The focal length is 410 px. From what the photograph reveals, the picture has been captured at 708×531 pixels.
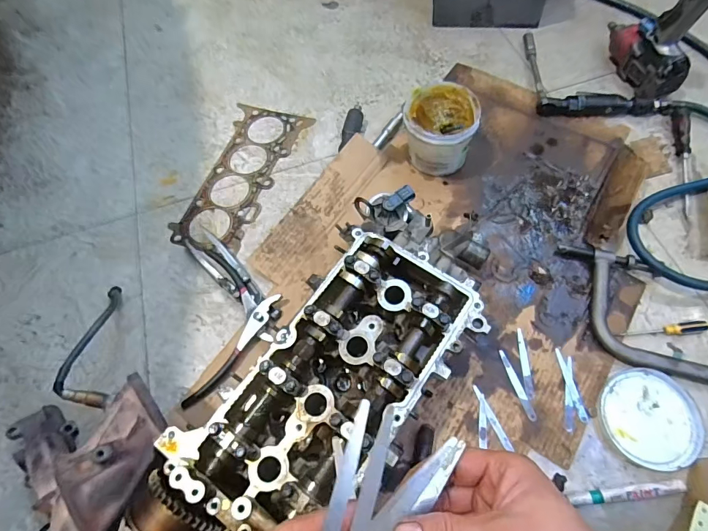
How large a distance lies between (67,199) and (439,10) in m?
0.833

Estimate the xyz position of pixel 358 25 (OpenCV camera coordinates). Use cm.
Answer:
(1.4, -54.4, 93.0)

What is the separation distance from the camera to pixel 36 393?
2.038 ft

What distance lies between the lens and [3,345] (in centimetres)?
67.9

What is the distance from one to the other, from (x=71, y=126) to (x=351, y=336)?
2.616 feet

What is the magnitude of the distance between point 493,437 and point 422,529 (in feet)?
1.104

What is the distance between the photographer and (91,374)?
2.083 ft

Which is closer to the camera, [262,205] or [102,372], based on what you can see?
[102,372]

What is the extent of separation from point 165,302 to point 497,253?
531mm

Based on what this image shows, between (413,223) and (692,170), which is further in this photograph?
(692,170)

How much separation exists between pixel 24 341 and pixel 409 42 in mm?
894

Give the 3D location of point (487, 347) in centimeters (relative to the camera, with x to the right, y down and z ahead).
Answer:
(19.1, 11.6, 56.8)

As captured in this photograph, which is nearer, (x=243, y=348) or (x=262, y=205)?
(x=243, y=348)

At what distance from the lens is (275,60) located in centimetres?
90.7

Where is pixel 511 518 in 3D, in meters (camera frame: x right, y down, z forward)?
(0.083, 0.133, 0.209)

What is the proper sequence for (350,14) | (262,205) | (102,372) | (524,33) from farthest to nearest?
(350,14) > (524,33) > (262,205) > (102,372)

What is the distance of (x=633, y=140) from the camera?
69.7cm

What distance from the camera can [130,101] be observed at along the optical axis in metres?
0.915

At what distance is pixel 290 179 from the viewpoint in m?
0.756

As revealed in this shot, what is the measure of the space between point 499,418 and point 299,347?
0.281 m

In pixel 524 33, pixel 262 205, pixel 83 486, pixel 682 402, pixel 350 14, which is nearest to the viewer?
pixel 83 486

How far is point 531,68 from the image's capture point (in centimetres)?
79.6

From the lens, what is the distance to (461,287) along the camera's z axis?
48.3cm
